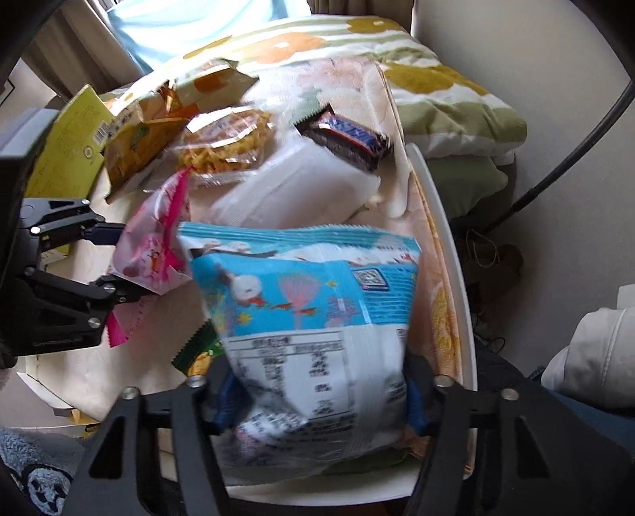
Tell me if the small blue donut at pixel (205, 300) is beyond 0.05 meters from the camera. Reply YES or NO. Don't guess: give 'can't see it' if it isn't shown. can't see it
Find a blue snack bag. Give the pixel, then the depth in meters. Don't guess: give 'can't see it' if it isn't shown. (313, 317), 0.079 meters
